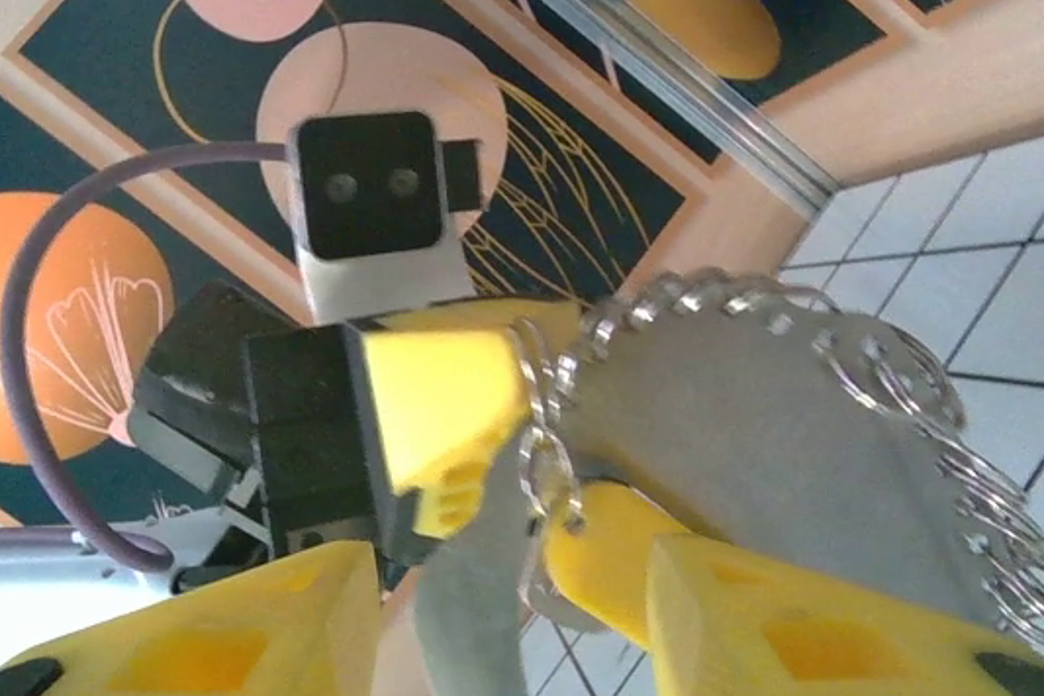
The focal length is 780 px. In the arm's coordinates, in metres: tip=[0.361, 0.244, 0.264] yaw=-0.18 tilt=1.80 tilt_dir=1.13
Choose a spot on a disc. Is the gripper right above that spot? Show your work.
Disc: pixel (811, 420)
Going straight down, the gripper lands: below the image
Offset right in the image ≈ 0.040 m
Offset up in the image ≈ 0.050 m
Image right, in the arm's axes = (cos(yaw), sin(yaw)) = (cos(-0.18), sin(-0.18)) = (0.984, -0.179)
Image up, in the arm's axes = (-sin(yaw), cos(yaw)) = (0.179, 0.984)
Move = offset right × image right + offset up × image up = 0.040 × (0.984, -0.179) + 0.050 × (0.179, 0.984) = (0.048, 0.042) m
Target = tip + move = (0.361, 0.244) + (0.048, 0.042) = (0.409, 0.286) m
Distance to move = √(0.048² + 0.042²) = 0.064 m
Lined up (within 0.02 m)? 0.064 ≥ 0.02, so no
